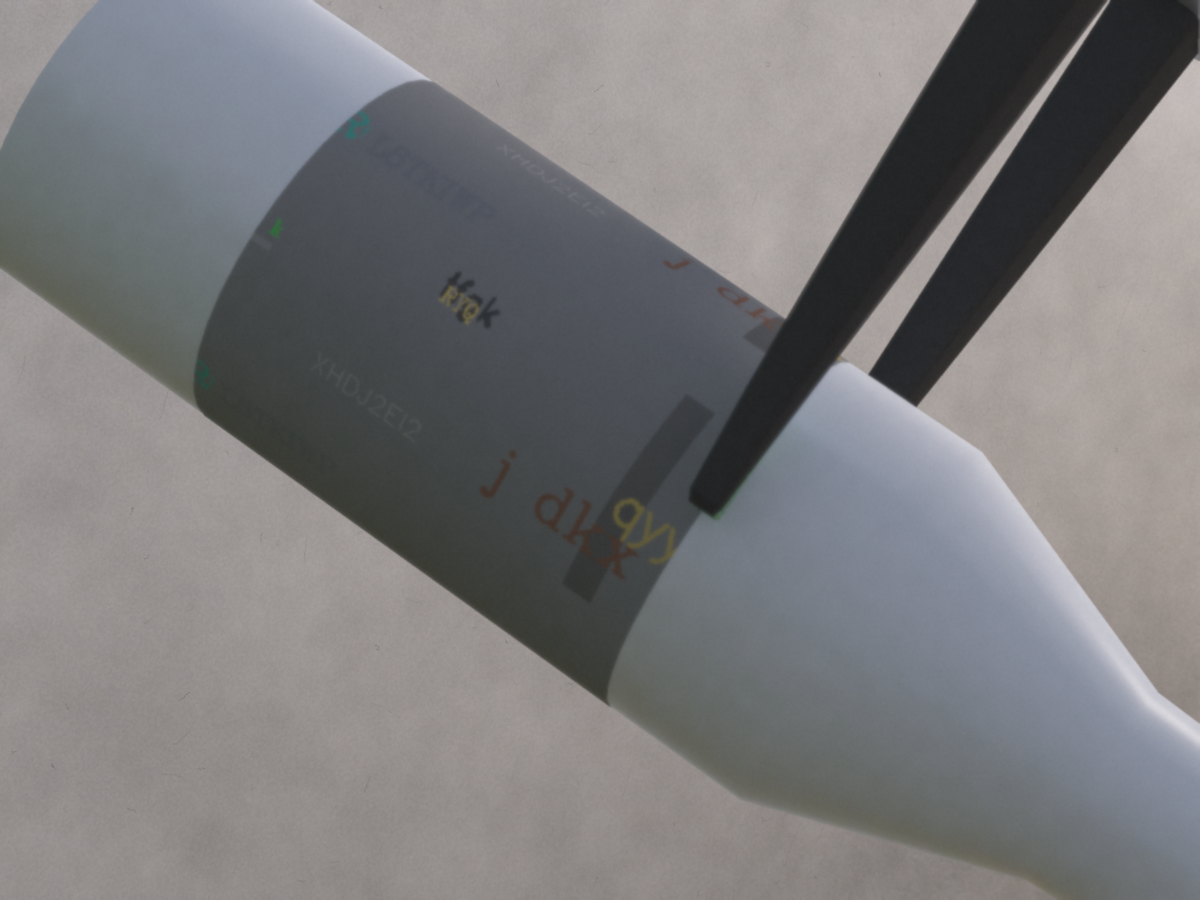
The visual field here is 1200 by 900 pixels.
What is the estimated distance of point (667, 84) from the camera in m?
0.822

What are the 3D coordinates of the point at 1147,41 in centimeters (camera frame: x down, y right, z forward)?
(-6.3, 8.4, 50.0)

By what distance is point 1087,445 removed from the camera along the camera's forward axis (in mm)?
941

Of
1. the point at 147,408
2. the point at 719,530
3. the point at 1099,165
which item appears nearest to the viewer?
the point at 719,530

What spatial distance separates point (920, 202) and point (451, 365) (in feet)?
0.232

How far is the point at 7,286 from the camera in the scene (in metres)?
0.721

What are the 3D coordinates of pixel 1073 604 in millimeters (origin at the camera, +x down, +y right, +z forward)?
(21, 65, 448)

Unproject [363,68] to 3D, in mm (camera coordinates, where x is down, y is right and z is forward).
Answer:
(-55, -34, 470)

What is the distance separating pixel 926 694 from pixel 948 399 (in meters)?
0.473

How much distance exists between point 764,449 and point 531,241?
0.157 feet

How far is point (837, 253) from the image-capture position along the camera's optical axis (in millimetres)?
422

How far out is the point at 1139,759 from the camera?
43.9 cm

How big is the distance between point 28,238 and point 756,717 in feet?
0.420

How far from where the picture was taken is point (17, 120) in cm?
46.6

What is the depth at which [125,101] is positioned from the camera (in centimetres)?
46.1

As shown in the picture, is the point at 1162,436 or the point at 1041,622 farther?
the point at 1162,436

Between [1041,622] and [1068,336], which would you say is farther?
[1068,336]

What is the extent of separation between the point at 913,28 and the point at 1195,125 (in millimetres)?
117

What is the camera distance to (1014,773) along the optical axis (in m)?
0.438

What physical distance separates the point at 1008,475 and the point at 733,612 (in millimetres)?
496

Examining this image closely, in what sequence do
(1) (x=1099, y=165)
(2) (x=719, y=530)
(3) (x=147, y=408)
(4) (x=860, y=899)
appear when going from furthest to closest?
(4) (x=860, y=899) > (3) (x=147, y=408) > (1) (x=1099, y=165) > (2) (x=719, y=530)

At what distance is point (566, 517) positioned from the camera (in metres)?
0.444
